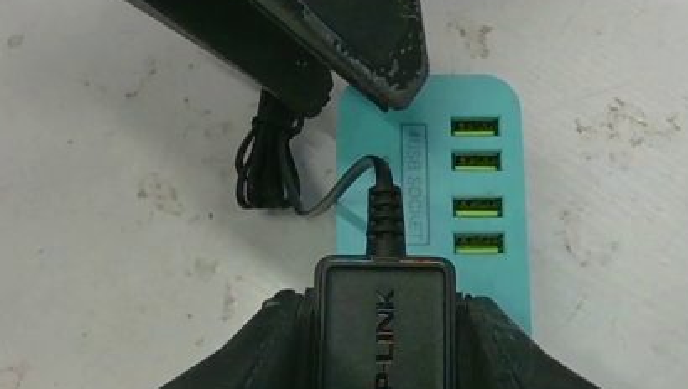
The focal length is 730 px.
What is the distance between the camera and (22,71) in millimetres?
304

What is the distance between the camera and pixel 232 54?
22.4cm

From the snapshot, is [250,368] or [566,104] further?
[566,104]

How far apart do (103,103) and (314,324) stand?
19.3 cm

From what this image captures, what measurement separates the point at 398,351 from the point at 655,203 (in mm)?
158

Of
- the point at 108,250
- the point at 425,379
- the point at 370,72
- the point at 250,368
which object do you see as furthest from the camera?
the point at 108,250

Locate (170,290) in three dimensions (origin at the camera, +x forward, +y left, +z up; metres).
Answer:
(0.254, 0.059, -0.033)

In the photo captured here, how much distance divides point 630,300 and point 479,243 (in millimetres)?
83

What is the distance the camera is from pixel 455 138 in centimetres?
18.7

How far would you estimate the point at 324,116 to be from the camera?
0.28m

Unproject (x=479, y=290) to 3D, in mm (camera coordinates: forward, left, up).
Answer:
(176, -33, -24)

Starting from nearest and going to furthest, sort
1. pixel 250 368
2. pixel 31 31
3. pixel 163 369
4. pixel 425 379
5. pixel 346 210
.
pixel 250 368 < pixel 425 379 < pixel 346 210 < pixel 163 369 < pixel 31 31

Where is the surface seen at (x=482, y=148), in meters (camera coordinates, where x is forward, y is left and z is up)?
(0.186, -0.036, 0.012)

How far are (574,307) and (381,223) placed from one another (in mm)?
119

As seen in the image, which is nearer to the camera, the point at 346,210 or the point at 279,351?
the point at 279,351

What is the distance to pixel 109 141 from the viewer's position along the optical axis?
28.4 centimetres

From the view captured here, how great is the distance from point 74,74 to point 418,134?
6.74 inches

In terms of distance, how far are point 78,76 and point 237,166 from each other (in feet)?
0.27

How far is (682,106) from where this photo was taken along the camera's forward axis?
263mm

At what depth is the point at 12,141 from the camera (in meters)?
0.29

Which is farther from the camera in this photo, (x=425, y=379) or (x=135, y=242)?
(x=135, y=242)

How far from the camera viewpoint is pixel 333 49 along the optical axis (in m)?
0.16

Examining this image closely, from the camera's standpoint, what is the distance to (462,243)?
182 millimetres
